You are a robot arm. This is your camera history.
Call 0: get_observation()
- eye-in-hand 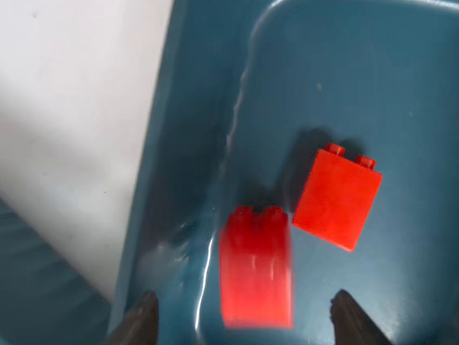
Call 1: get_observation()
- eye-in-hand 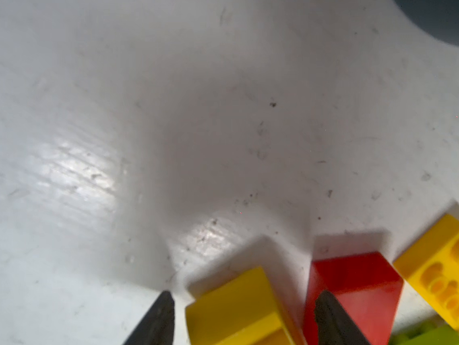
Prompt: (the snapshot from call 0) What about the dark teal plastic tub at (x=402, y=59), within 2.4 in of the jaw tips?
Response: no

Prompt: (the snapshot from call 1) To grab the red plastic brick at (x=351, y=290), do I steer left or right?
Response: right

